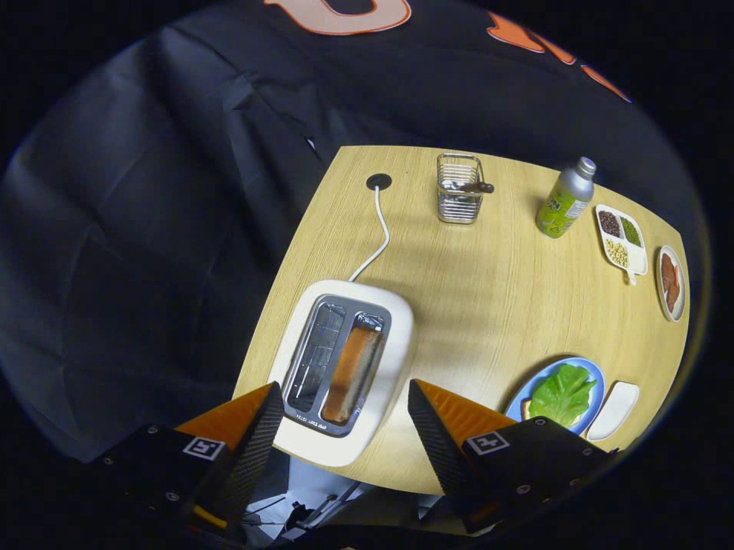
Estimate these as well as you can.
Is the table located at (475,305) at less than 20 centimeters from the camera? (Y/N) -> N.
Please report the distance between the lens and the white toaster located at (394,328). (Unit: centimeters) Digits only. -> 22.5
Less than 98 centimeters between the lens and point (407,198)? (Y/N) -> Y.
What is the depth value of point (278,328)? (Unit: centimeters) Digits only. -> 43.9
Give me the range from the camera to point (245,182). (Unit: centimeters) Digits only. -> 70.4
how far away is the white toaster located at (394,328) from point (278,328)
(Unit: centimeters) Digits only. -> 29.3
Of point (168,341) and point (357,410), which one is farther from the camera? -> point (168,341)
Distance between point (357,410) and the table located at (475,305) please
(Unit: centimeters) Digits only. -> 26.6
